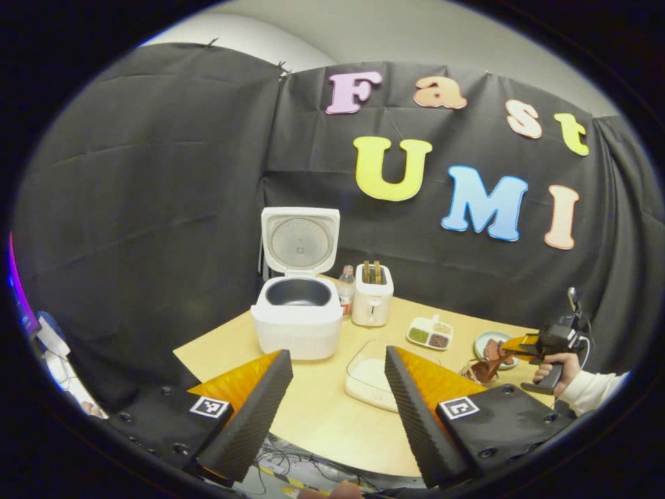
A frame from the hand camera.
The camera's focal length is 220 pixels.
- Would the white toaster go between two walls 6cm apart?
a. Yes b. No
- b
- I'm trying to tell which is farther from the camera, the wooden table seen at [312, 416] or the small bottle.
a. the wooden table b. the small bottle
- b
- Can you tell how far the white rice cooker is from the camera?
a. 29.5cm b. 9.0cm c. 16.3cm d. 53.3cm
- d
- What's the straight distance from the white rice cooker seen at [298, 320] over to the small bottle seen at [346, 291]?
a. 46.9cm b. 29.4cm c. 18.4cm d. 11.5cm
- b
